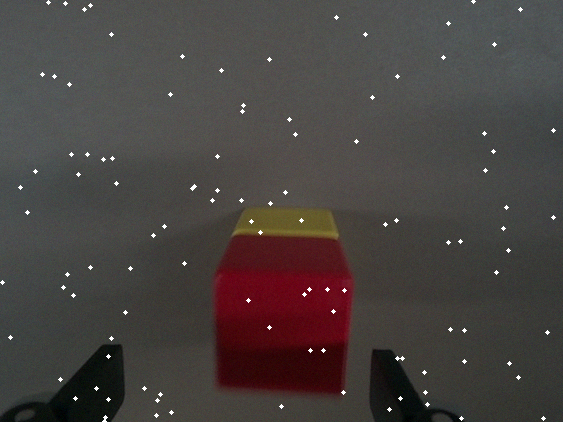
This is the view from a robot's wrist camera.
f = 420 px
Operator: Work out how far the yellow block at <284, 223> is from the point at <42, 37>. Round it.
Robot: Approximately 0.17 m.
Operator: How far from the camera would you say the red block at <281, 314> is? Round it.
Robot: Approximately 0.16 m.
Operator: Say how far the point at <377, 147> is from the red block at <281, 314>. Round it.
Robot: Approximately 0.12 m.
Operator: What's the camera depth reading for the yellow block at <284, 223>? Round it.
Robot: Approximately 0.21 m.
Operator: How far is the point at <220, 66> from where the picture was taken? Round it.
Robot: Approximately 0.23 m.
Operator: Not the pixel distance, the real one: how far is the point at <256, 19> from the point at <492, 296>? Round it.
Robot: Approximately 0.21 m.
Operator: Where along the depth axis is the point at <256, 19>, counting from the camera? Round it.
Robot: Approximately 0.22 m.
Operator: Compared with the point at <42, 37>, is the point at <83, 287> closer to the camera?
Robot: No.
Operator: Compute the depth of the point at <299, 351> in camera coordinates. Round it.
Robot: Approximately 0.16 m.
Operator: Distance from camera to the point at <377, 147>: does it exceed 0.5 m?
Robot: No.
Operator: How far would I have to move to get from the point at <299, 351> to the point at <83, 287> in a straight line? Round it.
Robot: Approximately 0.17 m.
